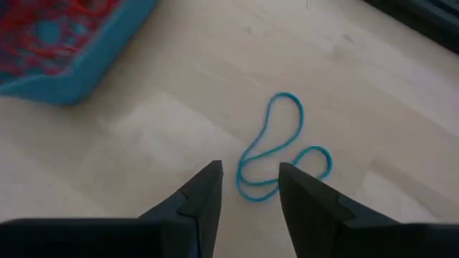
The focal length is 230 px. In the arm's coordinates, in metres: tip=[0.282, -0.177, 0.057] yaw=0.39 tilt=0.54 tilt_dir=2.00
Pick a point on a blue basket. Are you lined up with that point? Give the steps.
Blue basket: pixel (62, 89)
Where the gripper would land: (246, 171)
Gap right in the image ≈ -0.119 m
Gap up in the image ≈ 0.050 m
Image right, in the arm's axes = (cos(yaw), sin(yaw)) = (cos(0.39), sin(0.39)) = (0.925, 0.380)
Image up, in the arm's axes = (-sin(yaw), cos(yaw)) = (-0.380, 0.925)
Move = gap right * image right + gap up * image up = -0.119 * (0.925, 0.380) + 0.050 * (-0.380, 0.925) = (-0.129, 0.001) m
Target = tip + move = (0.282, -0.177) + (-0.129, 0.001) = (0.153, -0.176) m
Distance to move = sqrt((-0.129)^2 + 0.001^2) = 0.129 m
Lined up (within 0.02 m)? 0.129 >= 0.02, so no
